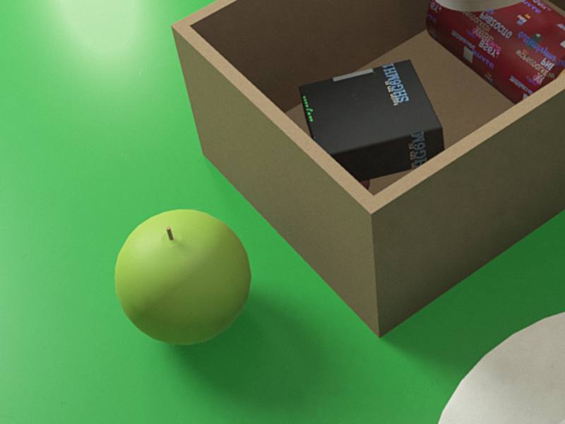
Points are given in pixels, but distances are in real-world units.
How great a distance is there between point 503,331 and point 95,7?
0.445 meters

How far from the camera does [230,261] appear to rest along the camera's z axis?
0.598 metres

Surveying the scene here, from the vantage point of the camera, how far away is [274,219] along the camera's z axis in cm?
67.7

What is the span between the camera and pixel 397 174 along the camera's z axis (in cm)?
70.3

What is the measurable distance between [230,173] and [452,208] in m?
0.182

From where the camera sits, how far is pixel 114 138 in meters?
0.759

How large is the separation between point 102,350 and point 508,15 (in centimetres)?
33.8

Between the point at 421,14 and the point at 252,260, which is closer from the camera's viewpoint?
the point at 252,260

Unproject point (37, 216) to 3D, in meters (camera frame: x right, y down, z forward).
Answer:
(-0.171, 0.003, 0.719)

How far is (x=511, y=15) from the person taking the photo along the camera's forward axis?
67.5cm

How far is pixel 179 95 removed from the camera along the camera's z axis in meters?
0.780

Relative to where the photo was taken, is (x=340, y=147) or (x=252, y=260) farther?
(x=252, y=260)

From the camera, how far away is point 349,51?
75.3 centimetres

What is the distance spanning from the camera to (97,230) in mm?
704

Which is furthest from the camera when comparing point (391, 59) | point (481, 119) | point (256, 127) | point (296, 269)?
point (391, 59)

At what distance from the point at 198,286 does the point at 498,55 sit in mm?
254

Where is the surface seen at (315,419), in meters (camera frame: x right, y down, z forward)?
(0.019, 0.120, 0.597)
